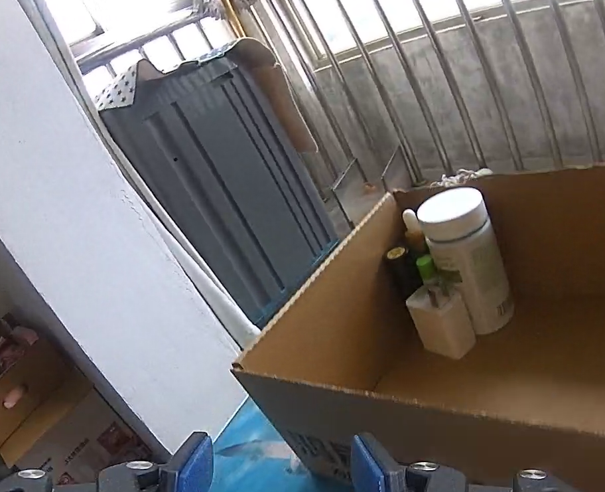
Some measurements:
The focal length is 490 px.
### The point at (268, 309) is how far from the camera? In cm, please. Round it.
Approximately 123 cm

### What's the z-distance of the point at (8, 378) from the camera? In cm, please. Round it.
Approximately 88 cm

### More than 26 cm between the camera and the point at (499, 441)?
No

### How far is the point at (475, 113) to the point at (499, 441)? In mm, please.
Approximately 1552 mm

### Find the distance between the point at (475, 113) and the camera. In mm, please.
Approximately 1546 mm

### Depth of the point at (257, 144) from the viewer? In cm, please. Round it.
Approximately 122 cm

